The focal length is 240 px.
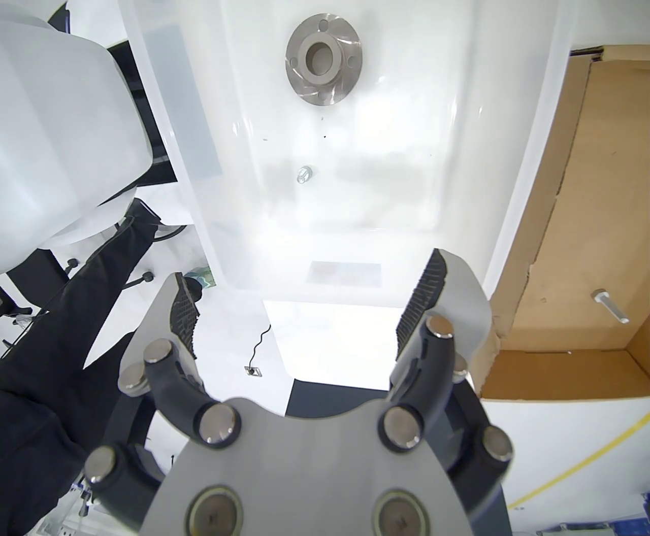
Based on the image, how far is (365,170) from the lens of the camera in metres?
0.213

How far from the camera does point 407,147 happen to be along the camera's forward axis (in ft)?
0.643

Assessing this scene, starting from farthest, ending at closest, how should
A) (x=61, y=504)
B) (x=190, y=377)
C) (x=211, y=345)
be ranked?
1. (x=61, y=504)
2. (x=211, y=345)
3. (x=190, y=377)

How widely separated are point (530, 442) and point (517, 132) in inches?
107.10

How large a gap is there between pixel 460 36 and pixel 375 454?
0.768 feet

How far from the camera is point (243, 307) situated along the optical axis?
145.8 cm

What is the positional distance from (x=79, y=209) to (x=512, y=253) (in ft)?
1.264

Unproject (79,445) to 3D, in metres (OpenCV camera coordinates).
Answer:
(-0.614, 0.491, 0.600)

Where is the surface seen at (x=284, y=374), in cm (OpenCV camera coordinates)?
(-20.6, 83.2, 178.9)

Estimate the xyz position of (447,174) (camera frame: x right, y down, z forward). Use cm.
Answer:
(11.6, -7.4, 20.3)

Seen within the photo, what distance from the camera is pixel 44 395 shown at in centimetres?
56.8

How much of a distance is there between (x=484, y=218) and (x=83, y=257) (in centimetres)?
199.0

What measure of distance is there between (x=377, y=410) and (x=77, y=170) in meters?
0.294

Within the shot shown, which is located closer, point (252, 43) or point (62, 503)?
point (252, 43)

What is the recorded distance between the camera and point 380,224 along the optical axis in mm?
240

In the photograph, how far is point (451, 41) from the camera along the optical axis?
152 millimetres

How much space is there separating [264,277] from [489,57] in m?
0.236

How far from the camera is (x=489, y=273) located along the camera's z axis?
0.144m

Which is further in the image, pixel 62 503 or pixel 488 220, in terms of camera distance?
pixel 62 503

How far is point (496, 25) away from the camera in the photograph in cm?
14.1

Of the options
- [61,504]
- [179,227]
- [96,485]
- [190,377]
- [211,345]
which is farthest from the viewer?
[61,504]

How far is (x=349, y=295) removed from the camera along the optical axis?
0.182m

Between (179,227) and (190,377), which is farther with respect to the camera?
(179,227)
